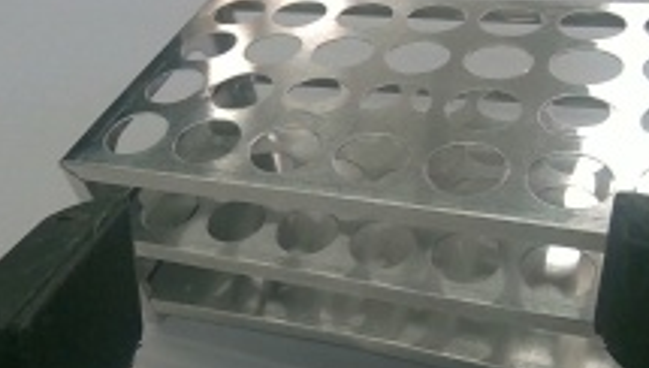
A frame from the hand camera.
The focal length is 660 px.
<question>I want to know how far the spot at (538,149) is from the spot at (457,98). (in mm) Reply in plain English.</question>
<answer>distance from the spot at (538,149) to the spot at (457,98) is roughly 30 mm</answer>
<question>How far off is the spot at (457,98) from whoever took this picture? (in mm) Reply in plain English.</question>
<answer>The range from the camera to the spot at (457,98) is 177 mm.</answer>
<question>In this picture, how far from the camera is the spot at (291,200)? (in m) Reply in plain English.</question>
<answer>Measured from the camera, the spot at (291,200) is 0.162 m away.</answer>
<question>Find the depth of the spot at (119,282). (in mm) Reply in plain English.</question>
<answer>Seen from the camera, the spot at (119,282) lies at a depth of 93 mm.</answer>
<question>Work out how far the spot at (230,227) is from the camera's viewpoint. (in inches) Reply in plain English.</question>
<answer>The distance from the camera to the spot at (230,227) is 7.7 in.</answer>
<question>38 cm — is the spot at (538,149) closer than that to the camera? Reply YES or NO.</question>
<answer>YES.</answer>
